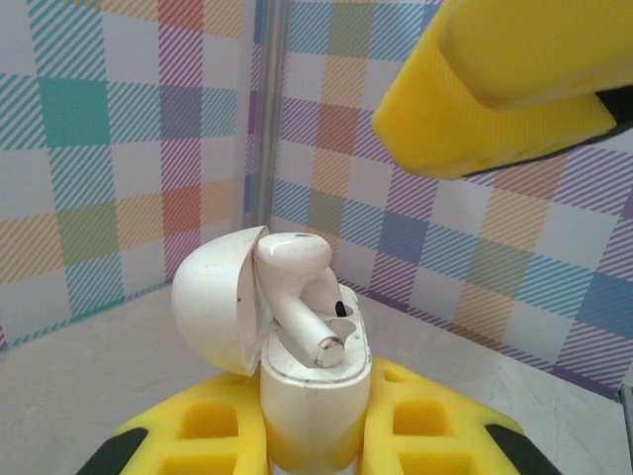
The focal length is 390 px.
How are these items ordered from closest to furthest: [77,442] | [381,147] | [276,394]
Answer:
[276,394], [77,442], [381,147]

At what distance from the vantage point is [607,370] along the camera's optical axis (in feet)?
1.993

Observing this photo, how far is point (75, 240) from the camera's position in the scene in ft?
1.883

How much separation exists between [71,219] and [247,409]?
60.2 centimetres

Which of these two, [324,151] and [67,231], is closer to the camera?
[67,231]

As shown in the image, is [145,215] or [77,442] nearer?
[77,442]

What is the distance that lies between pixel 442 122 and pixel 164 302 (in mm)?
654

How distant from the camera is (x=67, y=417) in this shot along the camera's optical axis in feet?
1.397

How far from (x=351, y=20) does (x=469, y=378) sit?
25.01 inches

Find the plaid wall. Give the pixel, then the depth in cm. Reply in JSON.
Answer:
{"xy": [110, 148], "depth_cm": 58.1}

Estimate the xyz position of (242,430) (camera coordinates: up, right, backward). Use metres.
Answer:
(-0.030, -0.011, -0.060)

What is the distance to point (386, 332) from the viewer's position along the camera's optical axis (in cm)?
65.1

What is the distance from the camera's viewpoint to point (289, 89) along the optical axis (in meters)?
0.806

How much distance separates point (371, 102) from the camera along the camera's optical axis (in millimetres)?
717

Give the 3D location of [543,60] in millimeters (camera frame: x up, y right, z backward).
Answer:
(22, 29, -48)

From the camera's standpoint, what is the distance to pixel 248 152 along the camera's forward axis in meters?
0.843

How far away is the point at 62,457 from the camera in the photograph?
0.383m

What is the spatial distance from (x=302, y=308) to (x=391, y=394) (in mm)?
22

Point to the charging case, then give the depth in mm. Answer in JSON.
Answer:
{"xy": [312, 397], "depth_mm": 60}
